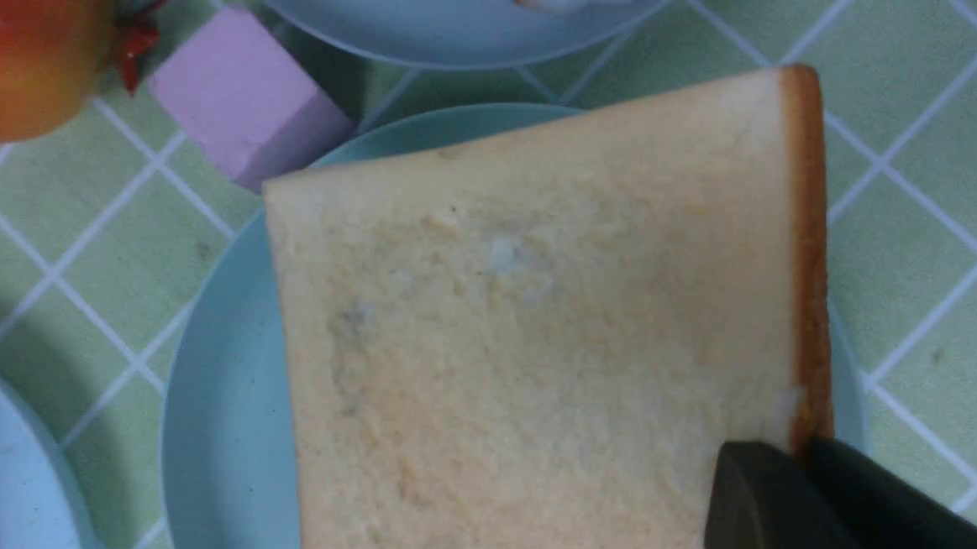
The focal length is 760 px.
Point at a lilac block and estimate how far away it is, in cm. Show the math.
Position in the image: (243, 101)
Opposite edges: (201, 149), (297, 62)
Apparent size = √((297 − 201)² + (149 − 62)²) = 130 px
Real size ≈ 3.4 cm
Depth = focal length × real size / apparent size = 760 × 3.4 / 130 = 19.9 cm
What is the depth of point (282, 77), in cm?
19.4
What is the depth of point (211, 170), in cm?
24.2
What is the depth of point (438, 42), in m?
0.222
